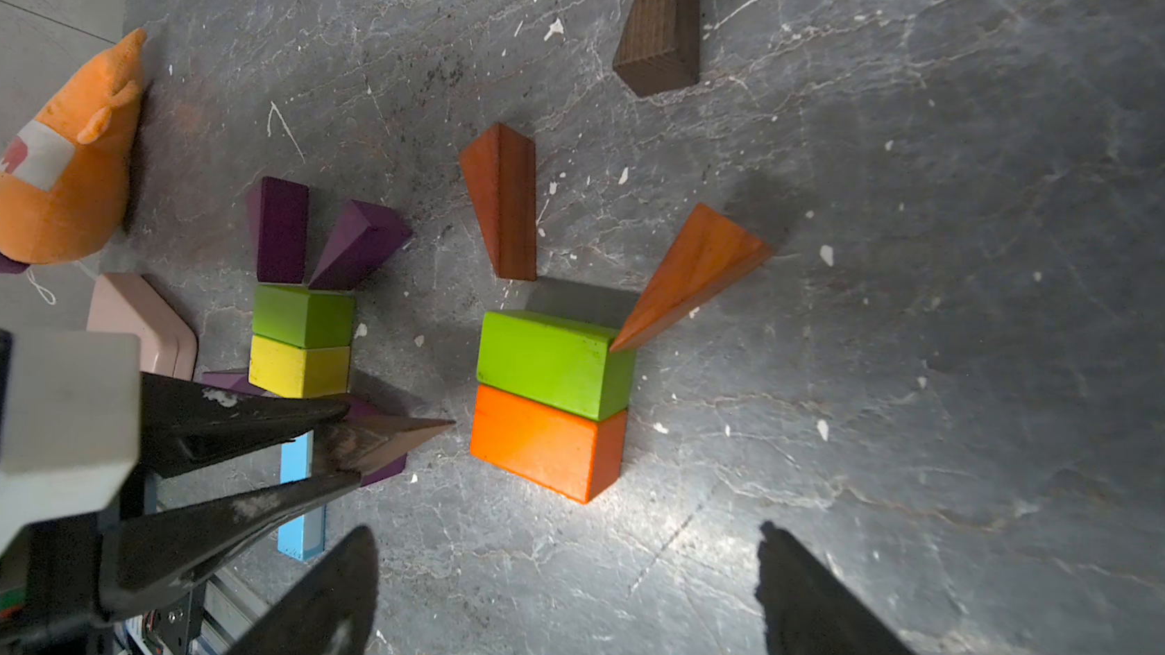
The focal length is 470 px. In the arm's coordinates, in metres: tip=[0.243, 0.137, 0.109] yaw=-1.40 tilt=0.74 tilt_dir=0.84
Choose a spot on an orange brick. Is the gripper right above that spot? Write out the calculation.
Orange brick: at (565, 450)
Going straight down, the gripper lands at: (708, 444)
Offset right in the picture: about -0.047 m
Offset up in the picture: about -0.001 m
Picture right, in the arm's axes = (cos(yaw), sin(yaw)) = (cos(-1.40), sin(-1.40)) = (0.170, -0.985)
Picture up, in the arm's axes = (-sin(yaw), cos(yaw)) = (0.985, 0.170)
Move = offset right * picture right + offset up * picture up = -0.047 * (0.170, -0.985) + (-0.001) * (0.985, 0.170) = (-0.009, 0.046) m
New position = tip + move = (0.243, 0.137) + (-0.009, 0.046) = (0.234, 0.183) m
Length of the move = sqrt((-0.009)^2 + 0.046^2) = 0.047 m
Lined up (within 0.02 m)? 0.047 >= 0.02, so no
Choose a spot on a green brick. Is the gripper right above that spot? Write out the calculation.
Green brick: at (547, 358)
Going straight down, the gripper lands at: (708, 444)
Offset right in the picture: about -0.055 m
Offset up in the picture: about 0.032 m
Picture right, in the arm's axes = (cos(yaw), sin(yaw)) = (cos(-1.40), sin(-1.40)) = (0.170, -0.985)
Picture up, in the arm's axes = (-sin(yaw), cos(yaw)) = (0.985, 0.170)
Move = offset right * picture right + offset up * picture up = -0.055 * (0.170, -0.985) + 0.032 * (0.985, 0.170) = (0.022, 0.060) m
New position = tip + move = (0.243, 0.137) + (0.022, 0.060) = (0.265, 0.197) m
Length of the move = sqrt(0.022^2 + 0.060^2) = 0.064 m
Lined up (within 0.02 m)? 0.064 >= 0.02, so no
